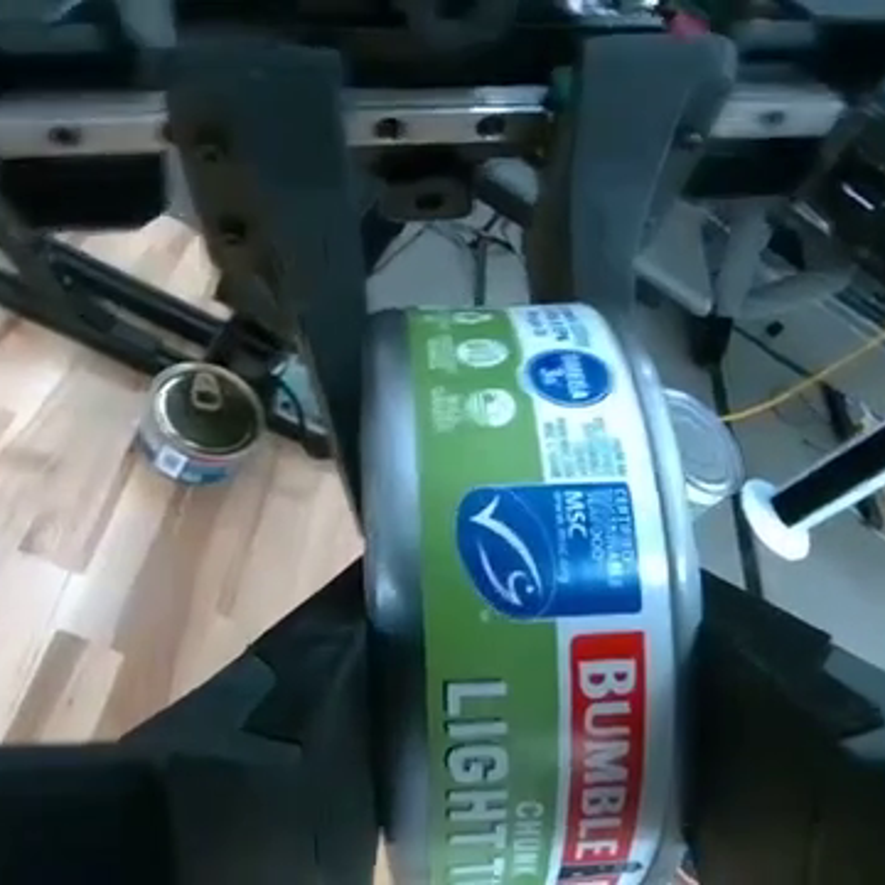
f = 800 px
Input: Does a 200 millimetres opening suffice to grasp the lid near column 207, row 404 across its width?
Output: Yes
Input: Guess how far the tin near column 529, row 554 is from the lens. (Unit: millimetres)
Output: Approx. 85 millimetres
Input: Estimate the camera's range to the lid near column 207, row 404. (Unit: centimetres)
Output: Approx. 60.5 centimetres
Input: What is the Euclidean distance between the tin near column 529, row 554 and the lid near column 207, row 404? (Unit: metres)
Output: Approx. 0.556 metres
